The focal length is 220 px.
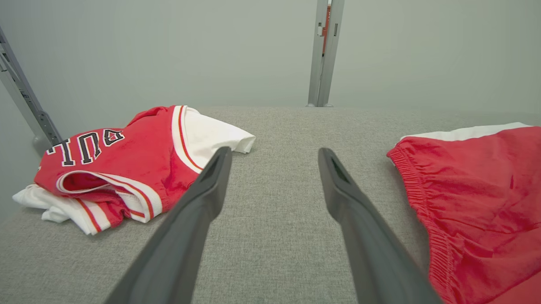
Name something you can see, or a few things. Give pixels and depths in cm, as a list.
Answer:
- jersey [125, 167]: 24.1 cm

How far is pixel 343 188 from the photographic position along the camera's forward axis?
8.1 centimetres

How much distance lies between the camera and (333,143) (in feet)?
1.066

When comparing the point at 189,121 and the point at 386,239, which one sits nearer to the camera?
the point at 386,239

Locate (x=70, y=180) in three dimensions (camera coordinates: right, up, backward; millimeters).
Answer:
(-195, -28, -203)

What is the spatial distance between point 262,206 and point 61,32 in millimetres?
847

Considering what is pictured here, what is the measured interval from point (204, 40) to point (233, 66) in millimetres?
113

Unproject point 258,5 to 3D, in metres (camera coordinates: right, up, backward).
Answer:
(-0.036, 0.422, -0.599)

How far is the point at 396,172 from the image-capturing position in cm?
27.2

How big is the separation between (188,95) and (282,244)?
681 mm

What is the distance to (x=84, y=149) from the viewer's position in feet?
0.908

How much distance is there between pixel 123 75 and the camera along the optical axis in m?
0.695

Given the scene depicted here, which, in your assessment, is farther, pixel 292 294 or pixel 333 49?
pixel 333 49

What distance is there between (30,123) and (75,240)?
0.611 meters

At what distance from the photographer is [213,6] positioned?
1.957ft

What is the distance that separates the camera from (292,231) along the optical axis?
8.27 inches

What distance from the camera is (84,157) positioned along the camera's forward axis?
26.9 cm

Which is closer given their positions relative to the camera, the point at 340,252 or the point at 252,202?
the point at 340,252
